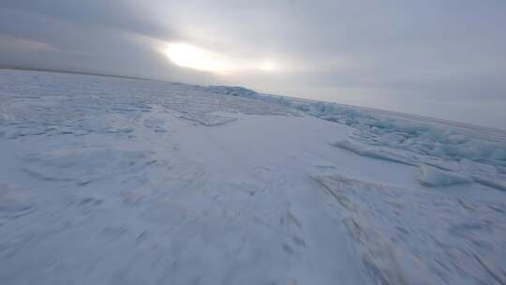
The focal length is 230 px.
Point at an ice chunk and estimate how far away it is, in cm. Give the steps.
Position in the image: (440, 176)
Opposite edges: (419, 174), (472, 180)
Size in pixels = √((472 - 419)² + (180 - 174)²) = 53 px
Actual size ≈ 95.0 cm
Depth = focal length × actual size / size in pixels = 230 × 95.0 / 53 = 412.3 cm
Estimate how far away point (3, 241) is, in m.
2.02
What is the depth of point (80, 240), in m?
2.10
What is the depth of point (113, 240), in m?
2.14
